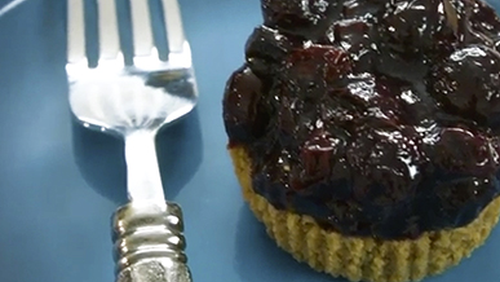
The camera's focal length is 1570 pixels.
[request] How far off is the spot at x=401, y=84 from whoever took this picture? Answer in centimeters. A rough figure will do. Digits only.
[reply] 30
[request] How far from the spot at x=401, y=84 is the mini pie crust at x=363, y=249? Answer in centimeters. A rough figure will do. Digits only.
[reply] 3
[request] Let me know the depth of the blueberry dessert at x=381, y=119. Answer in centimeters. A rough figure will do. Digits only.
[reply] 29
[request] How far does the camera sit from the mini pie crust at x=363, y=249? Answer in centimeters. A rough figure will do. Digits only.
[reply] 31
